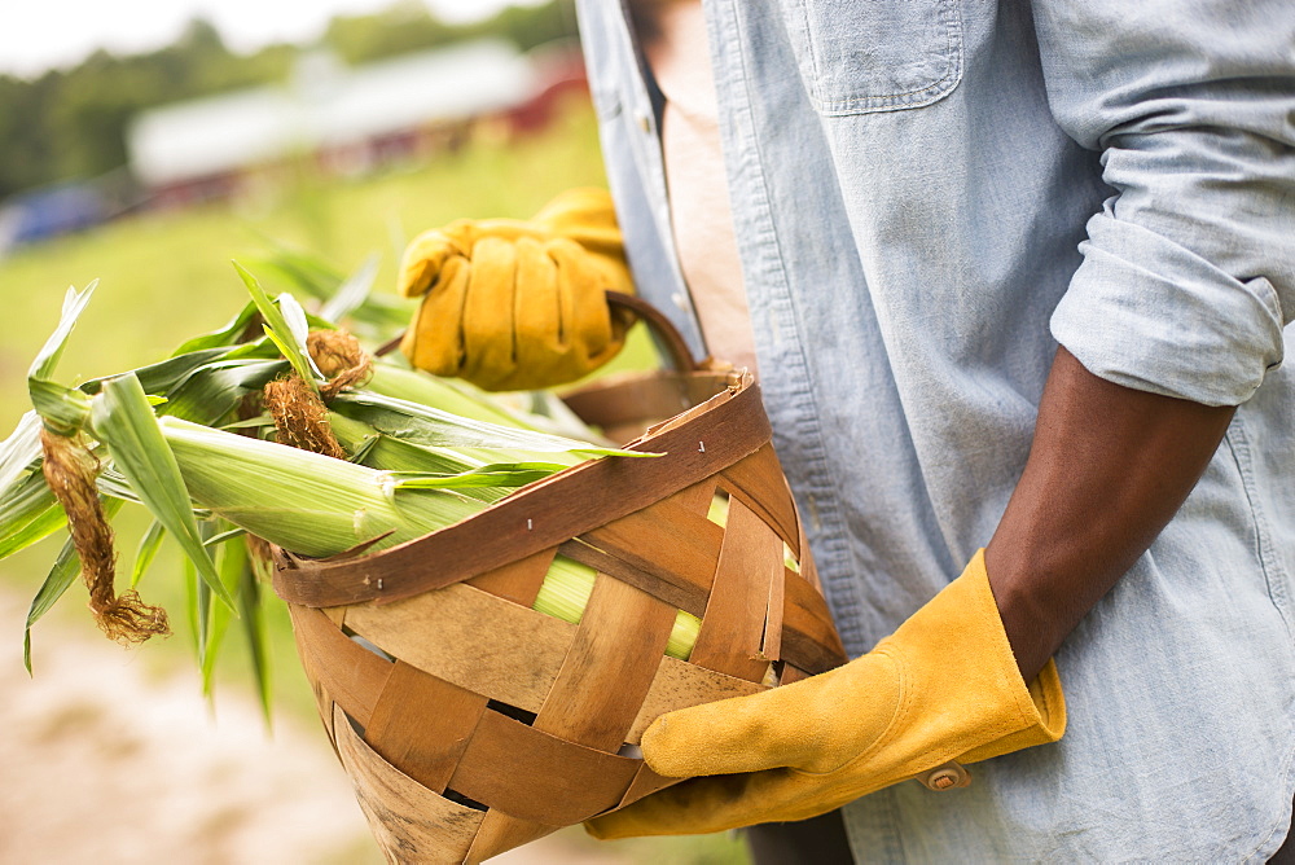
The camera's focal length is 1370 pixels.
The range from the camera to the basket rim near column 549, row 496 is 62 cm.
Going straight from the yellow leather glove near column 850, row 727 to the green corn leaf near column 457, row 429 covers 25 cm.
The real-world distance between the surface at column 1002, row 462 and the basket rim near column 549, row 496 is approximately 28 cm.
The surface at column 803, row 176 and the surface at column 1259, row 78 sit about 24 cm from each other.
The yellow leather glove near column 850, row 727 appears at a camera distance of 66 cm.
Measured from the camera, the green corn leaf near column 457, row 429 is 70 cm away.
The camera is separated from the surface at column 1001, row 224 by 73 cm.
